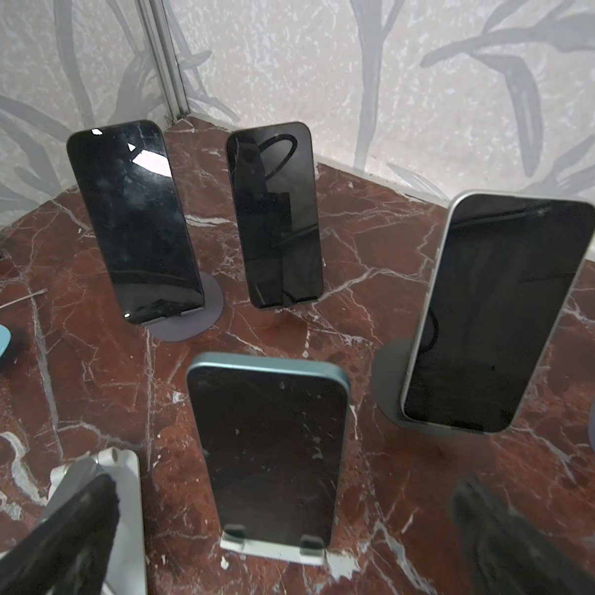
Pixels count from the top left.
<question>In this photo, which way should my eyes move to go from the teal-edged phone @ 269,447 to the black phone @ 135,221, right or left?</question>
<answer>Left</answer>
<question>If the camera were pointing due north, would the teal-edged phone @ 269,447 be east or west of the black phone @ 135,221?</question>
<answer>East</answer>
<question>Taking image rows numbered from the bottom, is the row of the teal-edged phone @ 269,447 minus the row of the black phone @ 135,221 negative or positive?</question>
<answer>Negative</answer>
